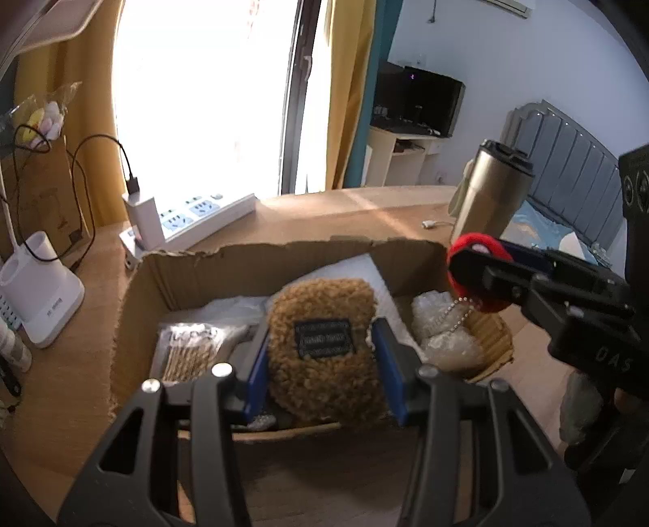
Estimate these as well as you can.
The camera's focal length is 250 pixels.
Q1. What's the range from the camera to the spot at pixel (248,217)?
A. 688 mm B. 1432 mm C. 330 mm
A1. C

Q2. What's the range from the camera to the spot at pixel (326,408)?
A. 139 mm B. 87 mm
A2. B

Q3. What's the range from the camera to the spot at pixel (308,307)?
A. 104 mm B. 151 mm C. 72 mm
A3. A

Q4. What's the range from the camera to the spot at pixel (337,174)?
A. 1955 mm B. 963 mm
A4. B

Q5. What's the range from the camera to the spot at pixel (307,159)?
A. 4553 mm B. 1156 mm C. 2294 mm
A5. B

